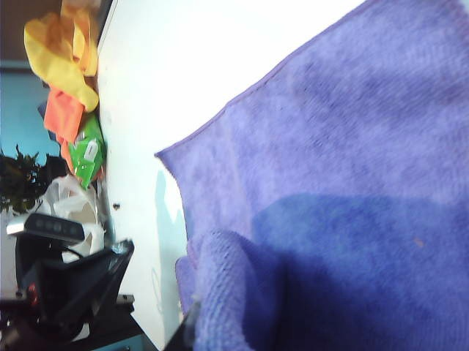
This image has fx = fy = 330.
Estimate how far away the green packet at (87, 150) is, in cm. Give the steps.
Real size: about 8.0 cm
Edge pixels: (70, 155), (104, 146)
Size in the image = sqrt((104 - 70)^2 + (155 - 146)^2) = 35 px
Depth = focal length * real size / size in the image = 330 * 8.0 / 35 = 75.4 cm
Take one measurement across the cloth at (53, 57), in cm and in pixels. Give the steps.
Real size: about 13.8 cm
Edge pixels: (28, 58), (97, 57)
Size in the image = sqrt((97 - 28)^2 + (58 - 57)^2) = 69 px
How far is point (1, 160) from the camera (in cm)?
85.1
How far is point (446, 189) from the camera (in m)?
0.121
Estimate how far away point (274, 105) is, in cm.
20.4
